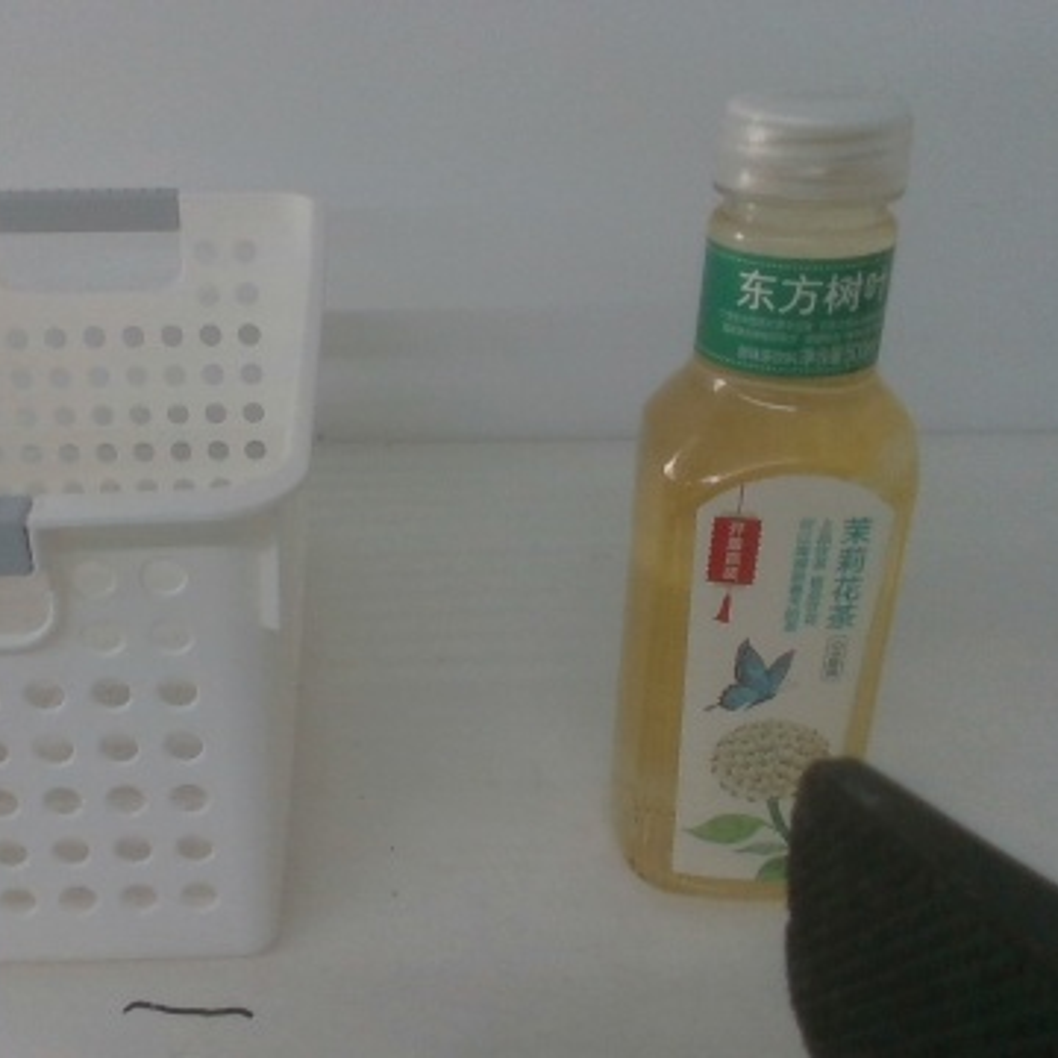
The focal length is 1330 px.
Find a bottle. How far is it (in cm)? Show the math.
Pixel: (774, 474)
Endpoints: (636, 481), (911, 504)
Size in pixels = √((911 − 636)² + (504 − 481)²) = 276 px
Actual size ≈ 6.0 cm
Depth = focal length × actual size ÷ size in pixels = 1330 × 6.0 ÷ 276 = 28.9 cm
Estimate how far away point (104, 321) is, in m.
0.513
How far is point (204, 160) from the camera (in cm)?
57.6
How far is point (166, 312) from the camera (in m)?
0.513
